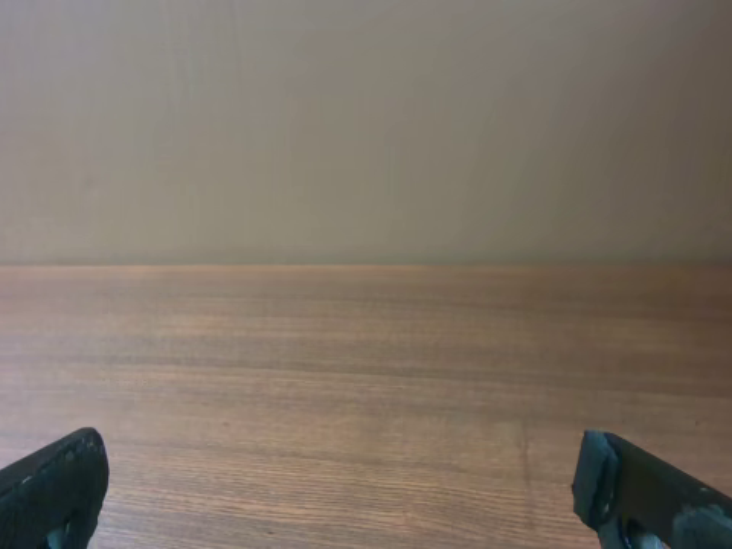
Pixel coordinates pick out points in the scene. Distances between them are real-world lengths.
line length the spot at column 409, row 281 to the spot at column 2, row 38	56.9 centimeters
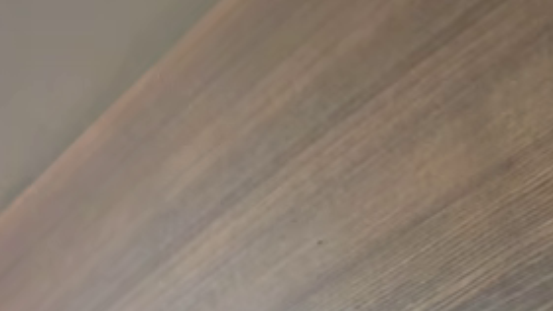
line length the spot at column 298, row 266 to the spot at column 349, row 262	4.0 centimeters
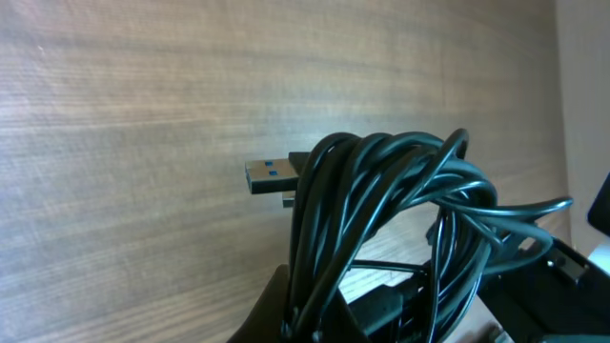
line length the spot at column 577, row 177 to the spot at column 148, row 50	87.2 centimeters
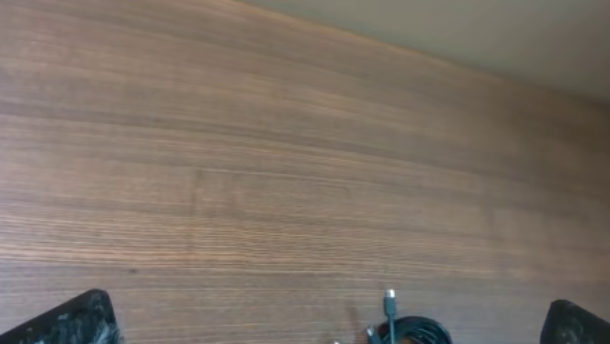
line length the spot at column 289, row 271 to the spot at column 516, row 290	28.6 centimeters
